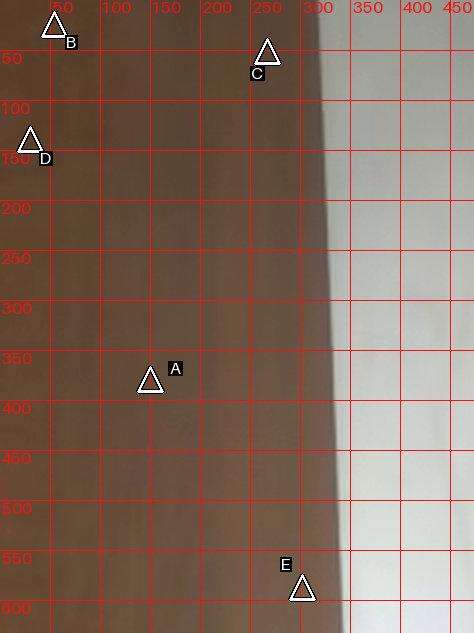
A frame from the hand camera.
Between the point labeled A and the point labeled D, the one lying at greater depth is the point labeled A.
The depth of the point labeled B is 40.1 centimetres.
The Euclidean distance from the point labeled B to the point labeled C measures 20.9 centimetres.
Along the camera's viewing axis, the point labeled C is 58.2 centimetres out.
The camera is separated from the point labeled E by 56.2 centimetres.
